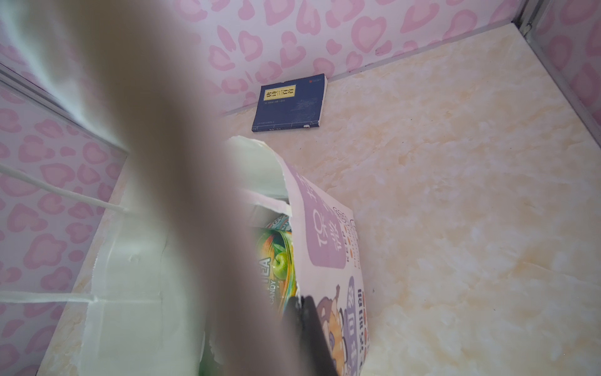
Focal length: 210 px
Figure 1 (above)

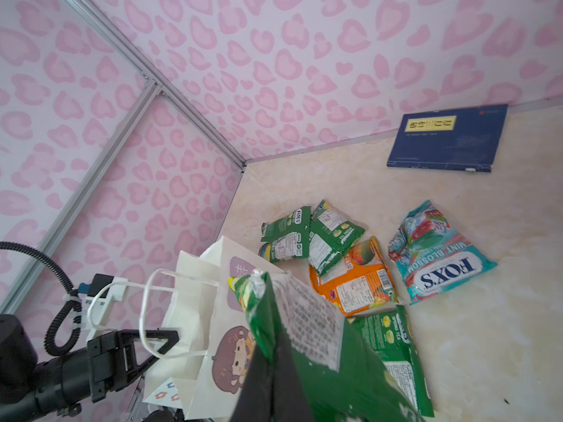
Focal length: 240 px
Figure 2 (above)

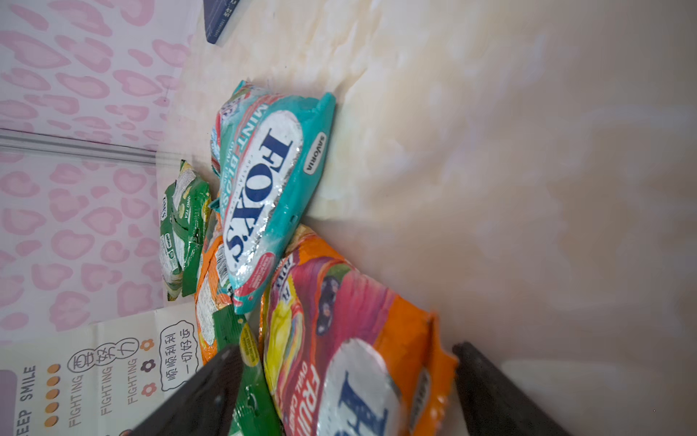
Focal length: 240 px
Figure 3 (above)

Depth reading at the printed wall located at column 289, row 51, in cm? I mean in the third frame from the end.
50.3 cm
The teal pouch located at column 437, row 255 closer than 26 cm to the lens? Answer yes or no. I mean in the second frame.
No
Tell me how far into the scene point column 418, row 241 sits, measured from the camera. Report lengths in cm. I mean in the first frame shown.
32.1 cm
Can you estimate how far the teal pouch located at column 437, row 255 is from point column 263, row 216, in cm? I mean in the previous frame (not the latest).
46.7 cm
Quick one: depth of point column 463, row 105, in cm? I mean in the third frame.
9.5 cm
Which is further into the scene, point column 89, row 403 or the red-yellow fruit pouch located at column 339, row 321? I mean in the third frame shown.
Point column 89, row 403
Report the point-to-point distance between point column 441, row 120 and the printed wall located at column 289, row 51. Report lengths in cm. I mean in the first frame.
35.9 cm
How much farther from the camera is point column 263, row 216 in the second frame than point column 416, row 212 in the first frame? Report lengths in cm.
40.4 cm
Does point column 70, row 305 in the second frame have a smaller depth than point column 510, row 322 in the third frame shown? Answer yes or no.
No
